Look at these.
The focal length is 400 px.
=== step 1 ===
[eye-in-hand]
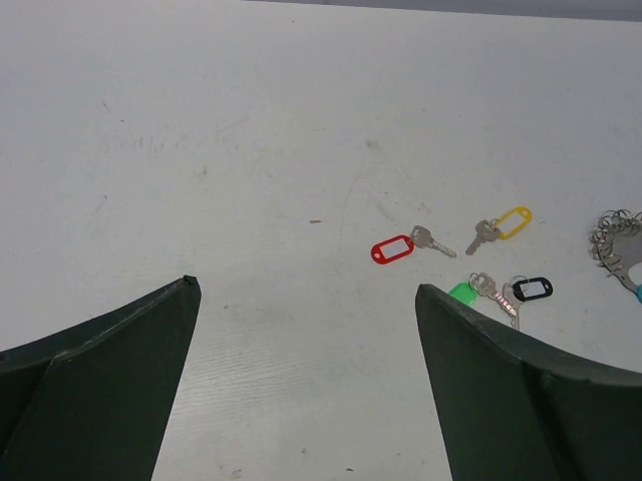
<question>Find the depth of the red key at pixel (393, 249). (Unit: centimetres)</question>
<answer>40.4 centimetres</answer>
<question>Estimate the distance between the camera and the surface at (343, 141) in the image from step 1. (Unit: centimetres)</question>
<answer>45.7 centimetres</answer>
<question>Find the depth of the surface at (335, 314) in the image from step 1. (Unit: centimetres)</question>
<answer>36.3 centimetres</answer>
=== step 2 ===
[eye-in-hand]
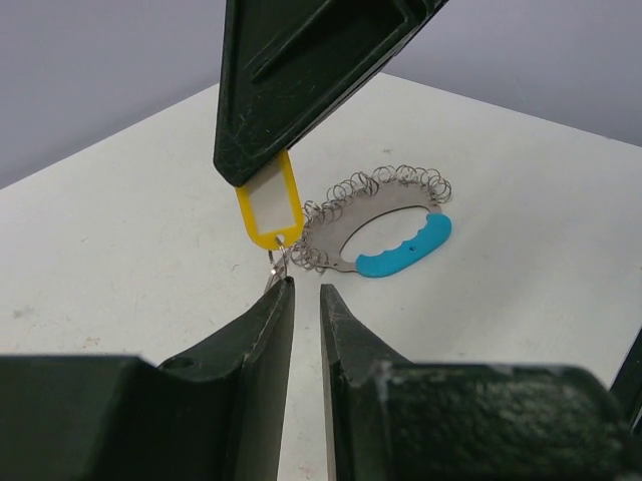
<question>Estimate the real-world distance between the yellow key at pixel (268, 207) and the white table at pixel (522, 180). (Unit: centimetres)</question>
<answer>40.0 centimetres</answer>
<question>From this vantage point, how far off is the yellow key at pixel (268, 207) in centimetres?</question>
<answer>14.5 centimetres</answer>
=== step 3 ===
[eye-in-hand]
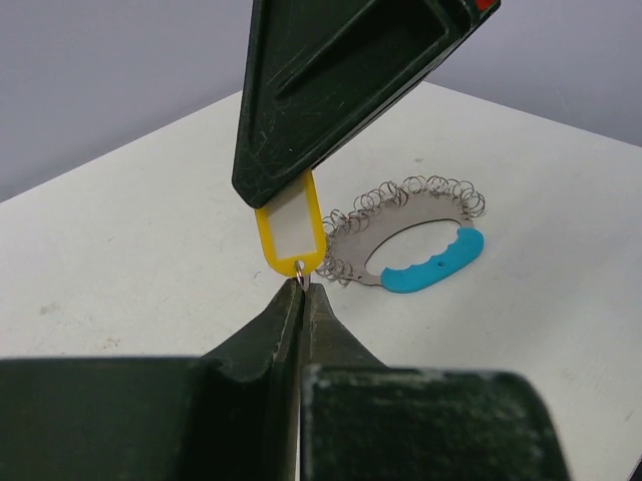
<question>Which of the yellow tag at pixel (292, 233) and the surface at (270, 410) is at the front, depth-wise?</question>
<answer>The surface at (270, 410)</answer>
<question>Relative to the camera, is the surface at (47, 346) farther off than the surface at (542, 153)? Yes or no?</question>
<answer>No</answer>
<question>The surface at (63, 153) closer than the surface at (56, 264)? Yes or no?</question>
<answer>No</answer>
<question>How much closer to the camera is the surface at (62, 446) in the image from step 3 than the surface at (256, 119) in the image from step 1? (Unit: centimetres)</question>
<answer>41.8 centimetres</answer>
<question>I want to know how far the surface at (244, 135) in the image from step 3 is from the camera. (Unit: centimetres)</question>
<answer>12.3 centimetres</answer>
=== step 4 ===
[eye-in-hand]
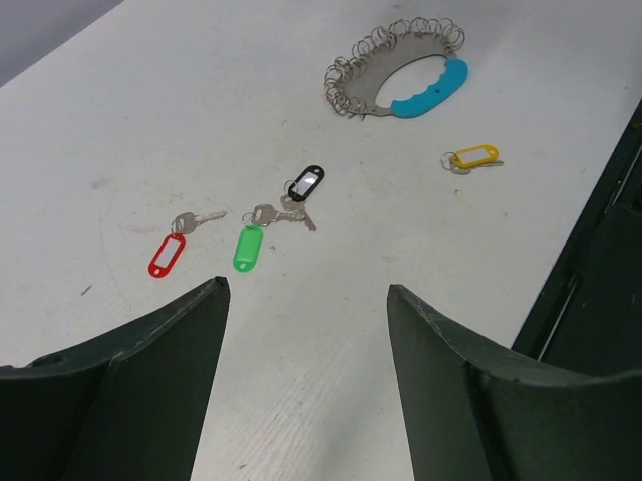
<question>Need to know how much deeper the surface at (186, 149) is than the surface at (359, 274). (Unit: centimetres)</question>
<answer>9.0 centimetres</answer>
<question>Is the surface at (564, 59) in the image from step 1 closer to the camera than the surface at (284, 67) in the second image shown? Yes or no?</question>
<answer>No</answer>
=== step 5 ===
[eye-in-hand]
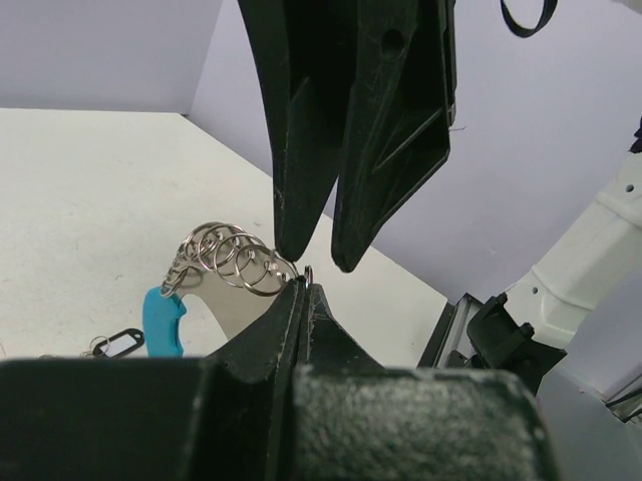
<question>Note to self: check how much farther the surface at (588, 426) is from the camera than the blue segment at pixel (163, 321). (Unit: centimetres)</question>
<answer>38.8 centimetres</answer>
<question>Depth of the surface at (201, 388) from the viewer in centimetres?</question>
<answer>3.5 centimetres</answer>
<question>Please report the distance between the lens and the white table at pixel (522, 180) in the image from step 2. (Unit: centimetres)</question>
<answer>44.9 centimetres</answer>
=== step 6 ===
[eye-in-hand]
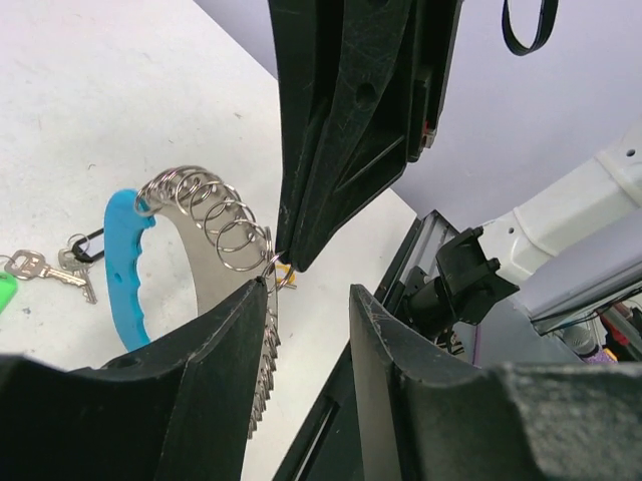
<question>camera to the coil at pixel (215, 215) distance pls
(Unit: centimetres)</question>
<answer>17.4 centimetres</answer>
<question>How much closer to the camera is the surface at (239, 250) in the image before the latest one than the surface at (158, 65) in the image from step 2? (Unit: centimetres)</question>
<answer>47.7 centimetres</answer>
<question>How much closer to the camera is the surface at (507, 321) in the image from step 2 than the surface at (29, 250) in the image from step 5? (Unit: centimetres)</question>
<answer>6.0 centimetres</answer>
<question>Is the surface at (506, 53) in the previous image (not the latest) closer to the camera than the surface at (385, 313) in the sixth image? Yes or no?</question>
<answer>No</answer>
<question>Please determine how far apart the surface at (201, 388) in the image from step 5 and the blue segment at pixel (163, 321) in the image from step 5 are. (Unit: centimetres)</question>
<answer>16.5 centimetres</answer>
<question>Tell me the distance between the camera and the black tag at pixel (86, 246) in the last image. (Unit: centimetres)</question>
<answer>32.9 centimetres</answer>
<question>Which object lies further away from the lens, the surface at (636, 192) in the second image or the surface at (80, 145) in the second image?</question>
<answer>The surface at (80, 145) in the second image</answer>
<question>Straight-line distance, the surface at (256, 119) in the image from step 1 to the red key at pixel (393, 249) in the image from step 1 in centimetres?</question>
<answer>21.3 centimetres</answer>
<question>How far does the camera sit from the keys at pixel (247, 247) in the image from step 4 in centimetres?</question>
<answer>38.0 centimetres</answer>
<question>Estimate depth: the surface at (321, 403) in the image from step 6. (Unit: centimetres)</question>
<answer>38.3 centimetres</answer>
